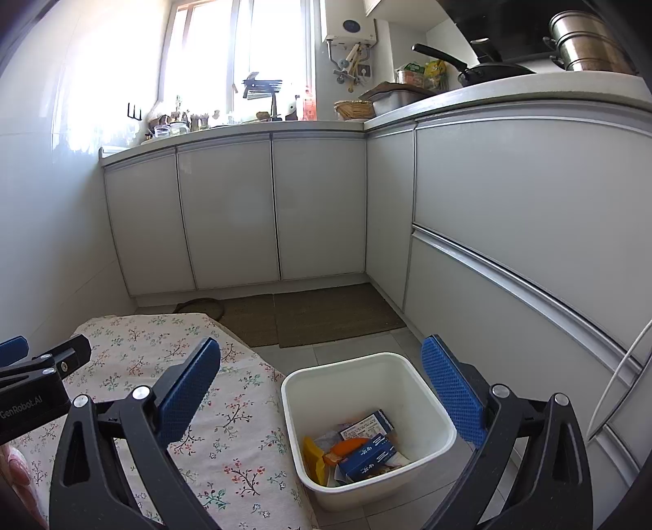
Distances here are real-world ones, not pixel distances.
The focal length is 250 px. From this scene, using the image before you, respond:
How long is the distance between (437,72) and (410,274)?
1.145 metres

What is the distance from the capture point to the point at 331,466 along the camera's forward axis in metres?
0.359

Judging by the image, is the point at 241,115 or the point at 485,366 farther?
the point at 241,115

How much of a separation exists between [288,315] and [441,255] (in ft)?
2.117

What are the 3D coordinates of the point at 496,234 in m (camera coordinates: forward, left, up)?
(0.398, -0.342, 0.069)

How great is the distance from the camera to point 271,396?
1.143 feet

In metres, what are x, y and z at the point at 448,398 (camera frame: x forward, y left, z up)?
(0.077, -0.048, -0.049)

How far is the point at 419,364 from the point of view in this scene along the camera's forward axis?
2.345 feet

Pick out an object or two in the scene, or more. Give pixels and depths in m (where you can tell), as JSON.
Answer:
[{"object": "steel pot", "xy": [587, 36]}, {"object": "black pan", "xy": [484, 69]}, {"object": "countertop", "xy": [489, 92], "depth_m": 0.300}, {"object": "orange wrapper", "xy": [346, 447], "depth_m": 0.387}, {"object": "white cable", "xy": [615, 374]}, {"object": "white plastic bin", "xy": [412, 379], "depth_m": 0.369}]

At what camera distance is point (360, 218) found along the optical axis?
1.082 meters

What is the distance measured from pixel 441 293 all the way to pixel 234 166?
857mm

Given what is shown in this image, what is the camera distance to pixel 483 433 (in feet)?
0.170

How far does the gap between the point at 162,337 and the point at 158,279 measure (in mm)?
685

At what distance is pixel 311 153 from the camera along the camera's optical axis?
3.068 feet

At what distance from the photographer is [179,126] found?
1087 mm

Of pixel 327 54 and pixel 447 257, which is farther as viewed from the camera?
pixel 327 54

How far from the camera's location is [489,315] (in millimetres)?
434

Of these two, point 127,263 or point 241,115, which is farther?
point 241,115
